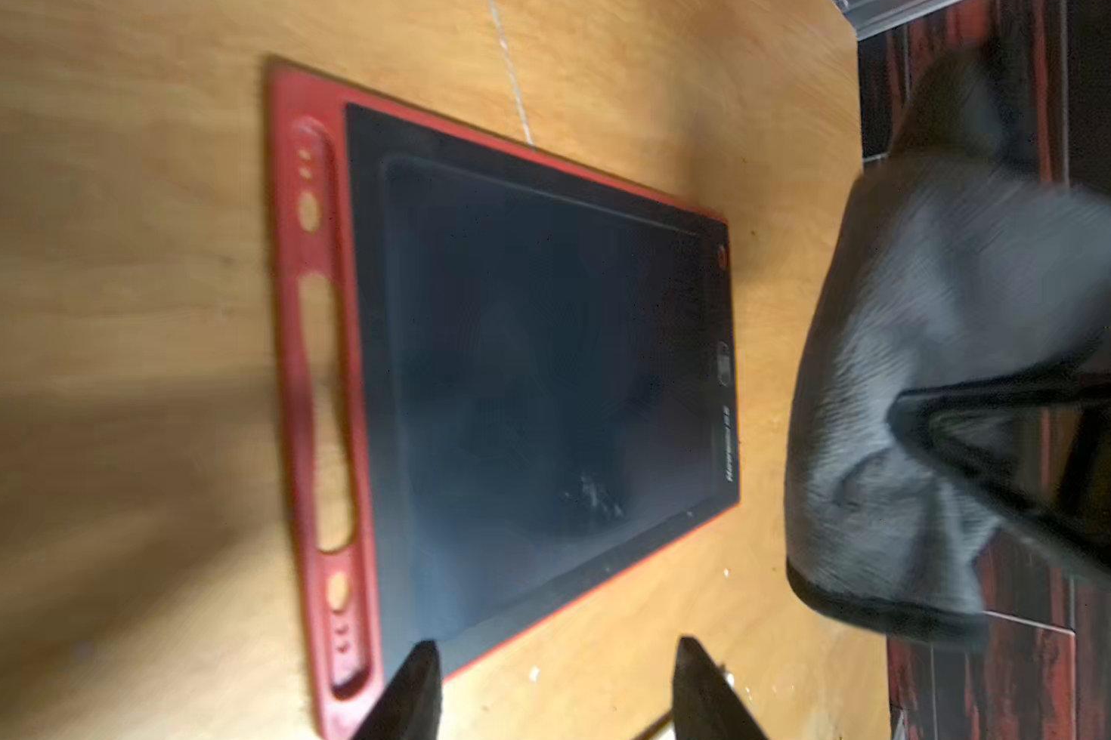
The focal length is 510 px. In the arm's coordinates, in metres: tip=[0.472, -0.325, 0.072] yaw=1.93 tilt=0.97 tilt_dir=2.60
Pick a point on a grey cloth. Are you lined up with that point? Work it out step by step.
Grey cloth: at (979, 279)
Spot straight below the gripper: (395, 596)
Gap right in the picture ≈ 0.129 m
Gap up in the picture ≈ 0.081 m
Picture right, in the arm's axes = (cos(yaw), sin(yaw)) = (cos(1.93), sin(1.93)) = (-0.352, 0.936)
Picture up, in the arm's axes = (-sin(yaw), cos(yaw)) = (-0.936, -0.352)
Move = gap right · picture right + gap up · picture up = 0.129 · (-0.352, 0.936) + 0.081 · (-0.936, -0.352) = (-0.121, 0.092) m
New position = tip + move = (0.472, -0.325) + (-0.121, 0.092) = (0.351, -0.233) m
Length of the move = √((-0.121)² + 0.092²) = 0.152 m
Lined up (within 0.02 m)? 0.152 ≥ 0.02, so no
